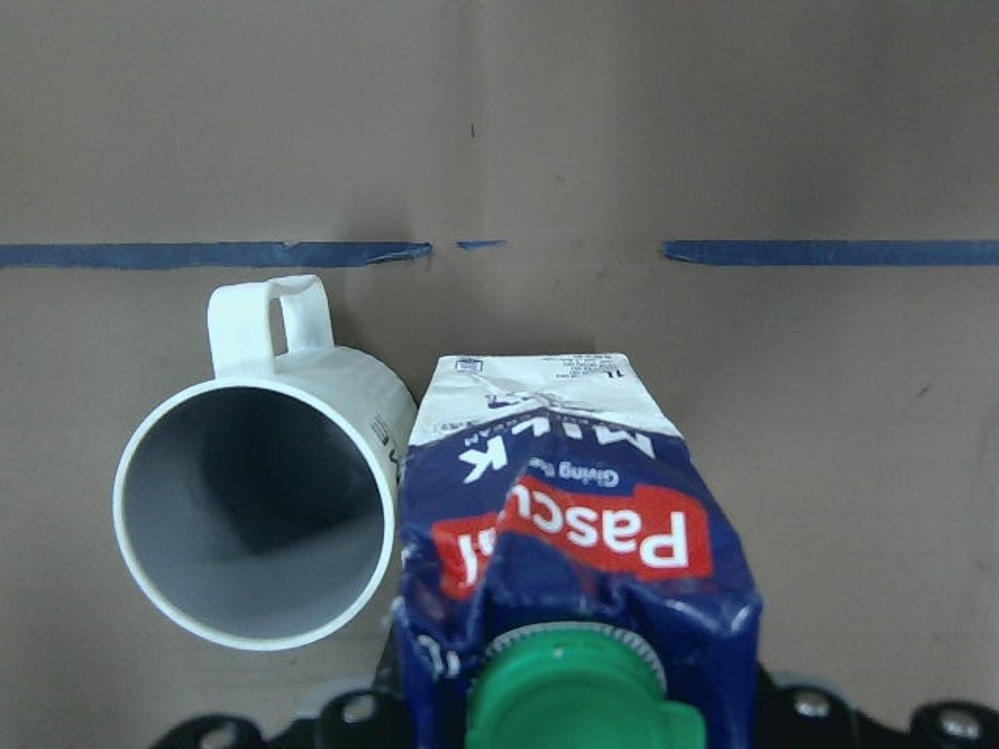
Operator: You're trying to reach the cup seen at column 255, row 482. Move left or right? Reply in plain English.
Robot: To line up with the cup seen at column 255, row 482, the gripper must shift left.
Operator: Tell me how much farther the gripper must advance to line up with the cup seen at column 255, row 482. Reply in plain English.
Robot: The gripper's remaining advance to be level with the cup seen at column 255, row 482 is 12.8 centimetres.
